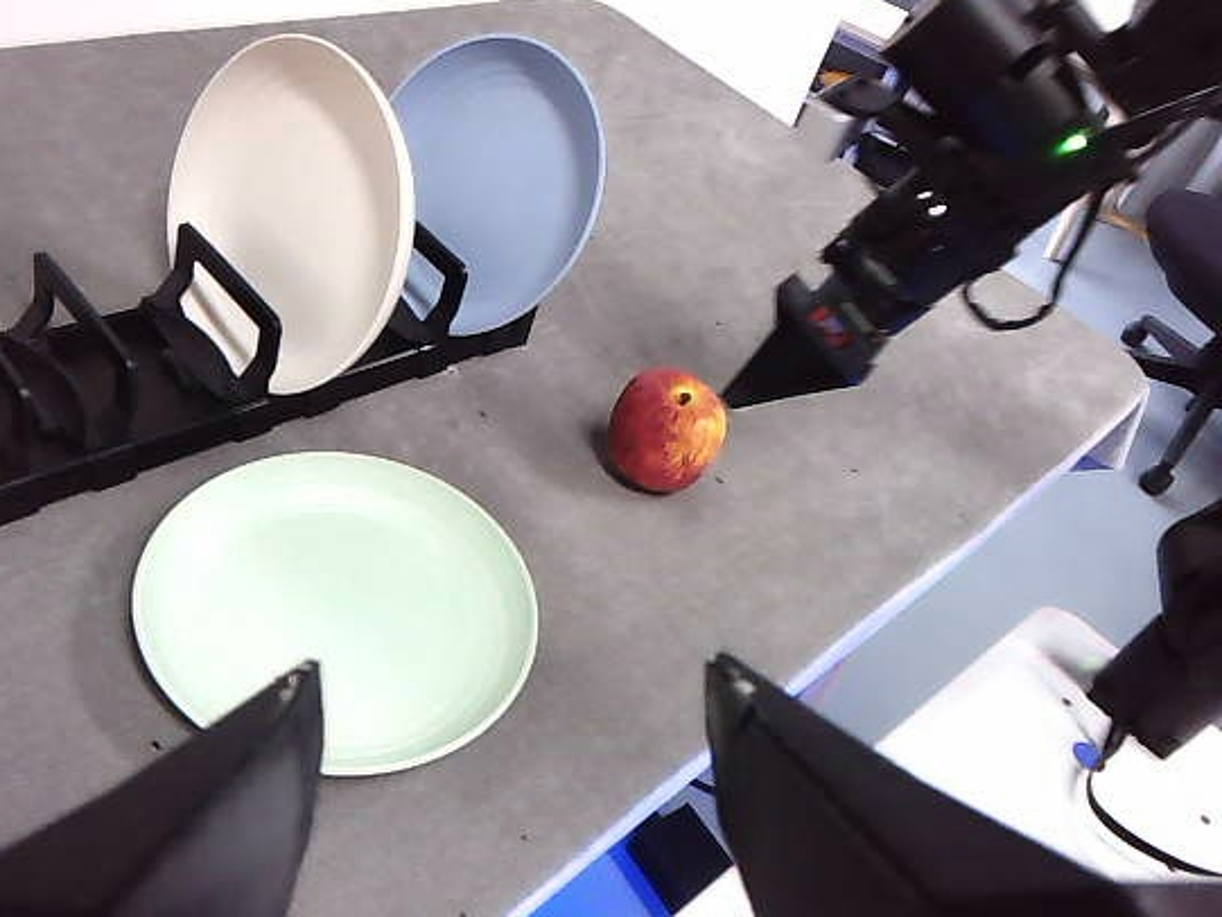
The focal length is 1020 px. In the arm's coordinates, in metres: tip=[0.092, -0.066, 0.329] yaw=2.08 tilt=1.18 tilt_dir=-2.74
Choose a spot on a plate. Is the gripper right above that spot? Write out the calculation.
Plate: pixel (351, 563)
Going straight down, the gripper lands: below the image
Gap right in the image ≈ -0.013 m
Gap up in the image ≈ 0.294 m
Image right, in the arm's axes = (cos(yaw), sin(yaw)) = (cos(2.08), sin(2.08)) = (-0.487, 0.873)
Image up, in the arm's axes = (-sin(yaw), cos(yaw)) = (-0.873, -0.487)
Move = gap right * image right + gap up * image up = -0.013 * (-0.487, 0.873) + 0.294 * (-0.873, -0.487) = (-0.250, -0.155) m
Goal = tip + move = (0.092, -0.066) + (-0.250, -0.155) = (-0.158, -0.221) m
Distance to move = sqrt((-0.250)^2 + (-0.155)^2) = 0.294 m
Lined up (within 0.02 m)? 0.294 >= 0.02, so no
